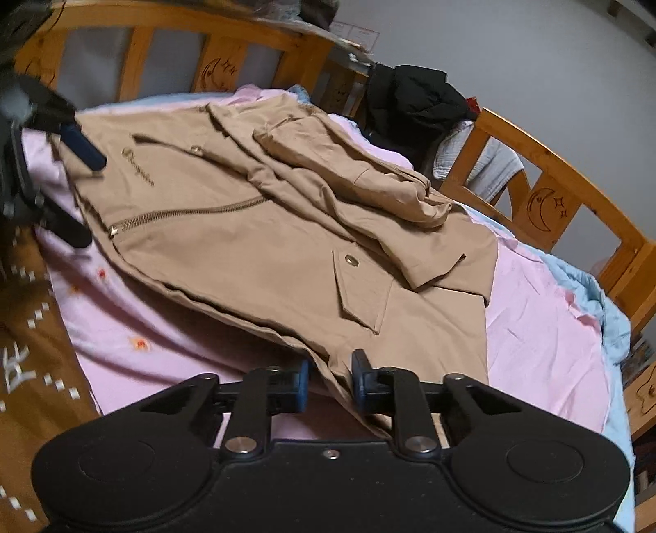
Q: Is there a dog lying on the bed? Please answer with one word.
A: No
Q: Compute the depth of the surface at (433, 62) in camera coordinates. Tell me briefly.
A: About 1.894 meters from the camera.
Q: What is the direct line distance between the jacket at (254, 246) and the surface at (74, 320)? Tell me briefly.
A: Straight line: 0.163 meters.
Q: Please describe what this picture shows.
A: A tan jacket lies across pink and light blue bedding on a wooden-framed bed, with black gripper parts visible in the foreground and at the left edge.
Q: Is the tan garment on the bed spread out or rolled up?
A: Spread out
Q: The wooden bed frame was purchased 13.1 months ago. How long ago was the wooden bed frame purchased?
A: 13.1 months ago
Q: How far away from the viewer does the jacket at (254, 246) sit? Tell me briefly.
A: 0.260 meters or so.
